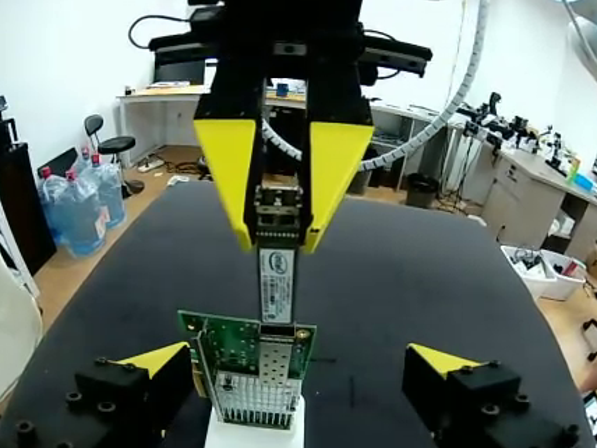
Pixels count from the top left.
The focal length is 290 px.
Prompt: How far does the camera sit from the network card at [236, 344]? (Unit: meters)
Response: Estimated at 0.13 metres.

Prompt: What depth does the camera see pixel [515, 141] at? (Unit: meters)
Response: It's roughly 1.59 metres from the lens.

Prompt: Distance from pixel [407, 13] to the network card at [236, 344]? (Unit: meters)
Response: Looks like 3.02 metres.

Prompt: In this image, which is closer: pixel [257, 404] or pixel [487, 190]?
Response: pixel [257, 404]

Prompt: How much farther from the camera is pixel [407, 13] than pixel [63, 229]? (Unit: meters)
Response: Approximately 0.75 metres.

